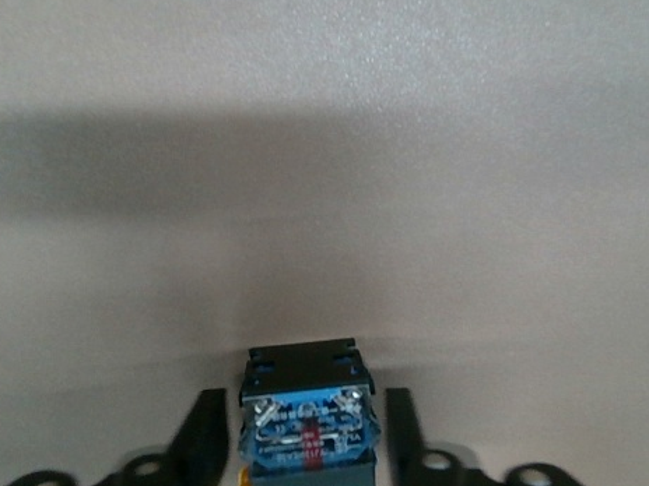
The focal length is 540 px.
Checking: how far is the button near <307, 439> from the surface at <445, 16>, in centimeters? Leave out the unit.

11.7

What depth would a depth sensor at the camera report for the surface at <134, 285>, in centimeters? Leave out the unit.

15.3

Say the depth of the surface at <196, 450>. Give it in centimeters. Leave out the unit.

12.9

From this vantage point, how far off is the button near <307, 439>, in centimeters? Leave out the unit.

14.4

